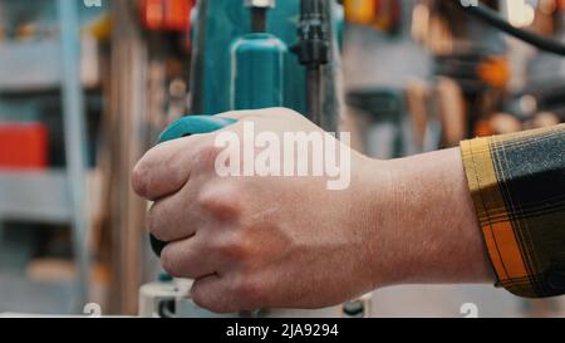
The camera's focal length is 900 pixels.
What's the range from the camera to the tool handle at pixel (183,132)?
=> 44.8 cm
